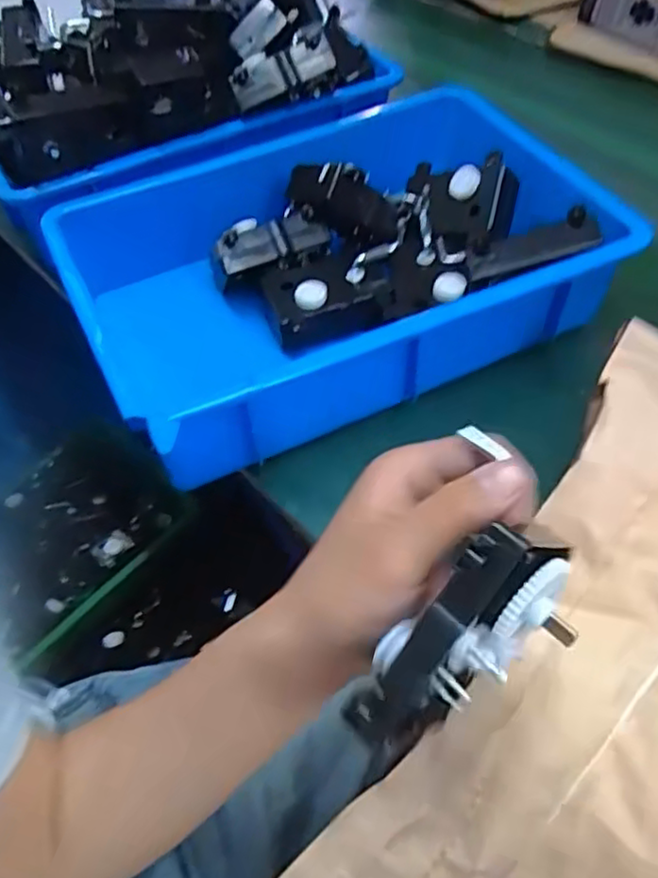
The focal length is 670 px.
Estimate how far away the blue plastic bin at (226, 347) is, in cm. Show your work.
Edge pixels: (118, 412), (631, 207)
Actual size ≈ 46.2 cm
Apparent size = sqrt((631 - 118)^2 + (412 - 207)^2) = 552 px
Depth = focal length * actual size / apparent size = 670 * 46.2 / 552 = 56.1 cm
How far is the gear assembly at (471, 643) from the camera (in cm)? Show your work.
Edge pixels: (343, 712), (568, 558)
Actual size ≈ 10.4 cm
Apparent size = sqrt((568 - 343)^2 + (712 - 558)^2) = 273 px
Depth = focal length * actual size / apparent size = 670 * 10.4 / 273 = 25.5 cm
